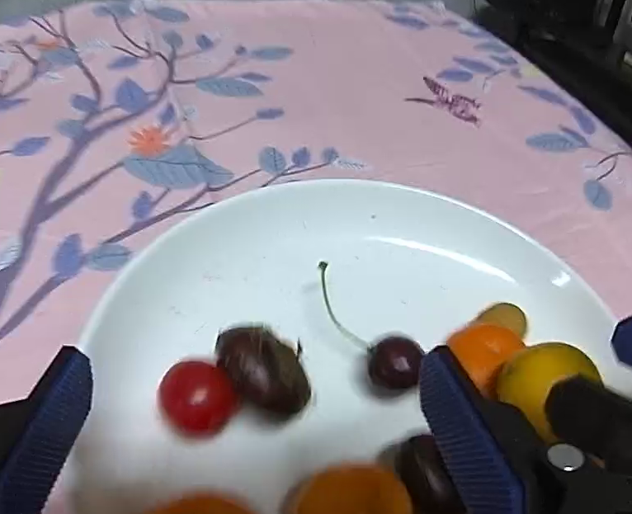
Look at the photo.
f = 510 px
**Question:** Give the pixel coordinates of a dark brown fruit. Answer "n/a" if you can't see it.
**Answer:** 261,370

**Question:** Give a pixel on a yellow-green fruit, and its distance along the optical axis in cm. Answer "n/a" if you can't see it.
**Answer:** 543,379, 17 centimeters

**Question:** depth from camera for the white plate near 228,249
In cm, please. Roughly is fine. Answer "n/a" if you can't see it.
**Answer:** 24 centimeters.

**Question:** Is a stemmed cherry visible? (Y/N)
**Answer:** Y.

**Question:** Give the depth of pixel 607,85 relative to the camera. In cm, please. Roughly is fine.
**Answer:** 90 centimeters.

